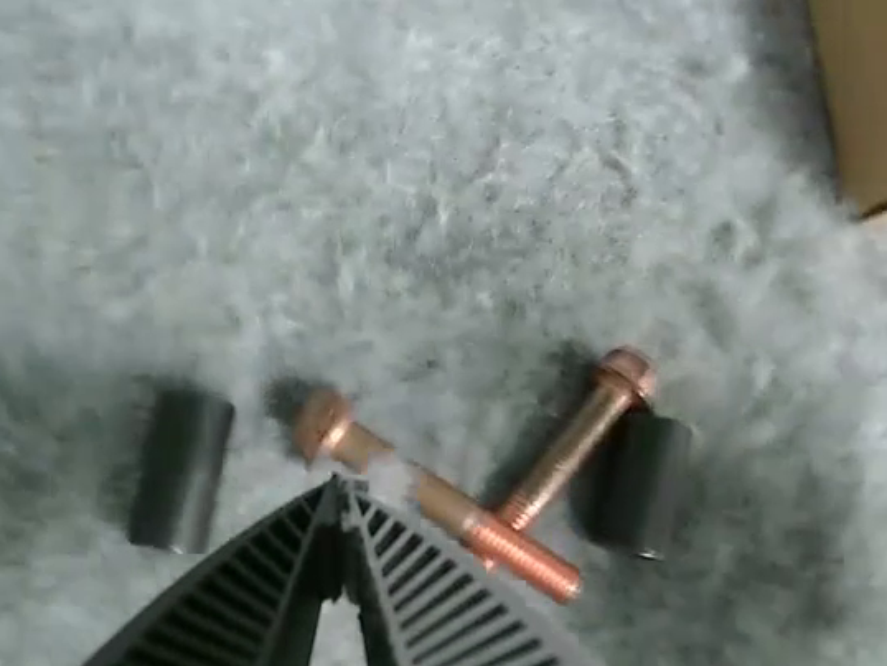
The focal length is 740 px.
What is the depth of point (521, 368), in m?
0.192
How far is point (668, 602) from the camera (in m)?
0.188
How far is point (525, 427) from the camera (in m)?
0.189
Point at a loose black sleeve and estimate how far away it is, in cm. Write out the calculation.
Pixel: (177, 469)
Edge pixels: (164, 549), (197, 388)
Span in the image = √((197 - 164)² + (549 - 388)²) = 164 px
Physical span ≈ 3.5 cm
Depth = focal length × physical span / span in the image = 740 × 3.5 / 164 = 15.8 cm
